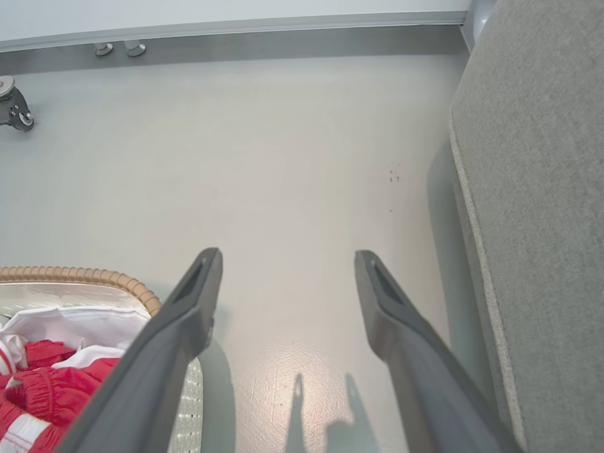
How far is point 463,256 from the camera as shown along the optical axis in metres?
0.391

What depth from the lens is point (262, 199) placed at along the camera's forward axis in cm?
44.0

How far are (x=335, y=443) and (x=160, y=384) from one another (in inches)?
11.91

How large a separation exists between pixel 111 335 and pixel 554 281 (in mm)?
338

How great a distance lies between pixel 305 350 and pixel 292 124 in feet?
1.066

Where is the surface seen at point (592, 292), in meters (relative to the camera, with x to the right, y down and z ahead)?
(0.134, 0.031, 0.160)

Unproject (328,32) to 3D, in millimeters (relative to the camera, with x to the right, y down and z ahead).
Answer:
(49, -355, 611)

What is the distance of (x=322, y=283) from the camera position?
0.381 metres

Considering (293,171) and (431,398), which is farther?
(293,171)

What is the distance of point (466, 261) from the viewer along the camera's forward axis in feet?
1.274

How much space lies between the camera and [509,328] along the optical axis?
224mm

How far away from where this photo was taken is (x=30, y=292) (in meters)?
0.252

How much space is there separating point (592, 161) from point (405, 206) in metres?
0.263

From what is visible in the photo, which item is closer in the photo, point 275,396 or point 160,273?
point 275,396

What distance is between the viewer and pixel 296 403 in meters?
0.322

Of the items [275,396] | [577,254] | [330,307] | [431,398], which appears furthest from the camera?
[330,307]

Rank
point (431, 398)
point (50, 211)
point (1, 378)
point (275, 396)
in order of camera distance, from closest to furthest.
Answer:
point (431, 398) < point (1, 378) < point (275, 396) < point (50, 211)

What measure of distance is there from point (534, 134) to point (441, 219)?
21.8 centimetres

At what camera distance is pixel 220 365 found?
0.340m

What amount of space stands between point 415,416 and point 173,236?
1.306 feet

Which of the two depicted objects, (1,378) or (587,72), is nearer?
(587,72)

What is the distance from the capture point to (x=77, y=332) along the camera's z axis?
288mm

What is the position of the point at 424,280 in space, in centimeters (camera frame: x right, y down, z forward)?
(13.5, 6.0, 37.9)
